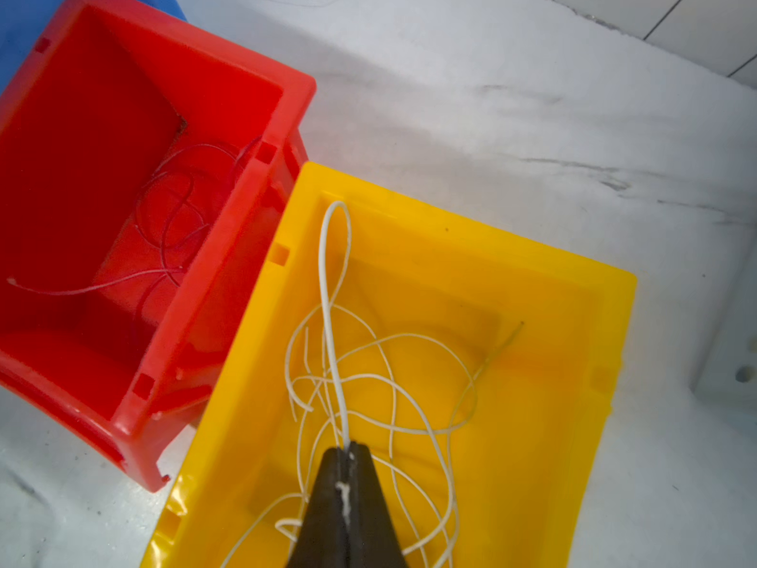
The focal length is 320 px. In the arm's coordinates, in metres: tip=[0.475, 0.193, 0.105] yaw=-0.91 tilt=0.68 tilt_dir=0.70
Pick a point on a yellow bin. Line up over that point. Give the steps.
Yellow bin: pixel (546, 271)
Spot straight below the gripper: (352, 416)
Gap right in the picture ≈ 0.066 m
Gap up in the picture ≈ 0.055 m
Picture right, in the arm's axes = (cos(yaw), sin(yaw)) = (cos(-0.91), sin(-0.91)) = (0.614, -0.790)
Picture up, in the arm's axes = (-sin(yaw), cos(yaw)) = (0.790, 0.614)
Move = gap right · picture right + gap up · picture up = 0.066 · (0.614, -0.790) + 0.055 · (0.790, 0.614) = (0.084, -0.018) m
New position = tip + move = (0.475, 0.193) + (0.084, -0.018) = (0.559, 0.175) m
Length of the move = √(0.084² + (-0.018)²) = 0.086 m
Already lined up (within 0.02 m)? 0.086 ≥ 0.02, so no
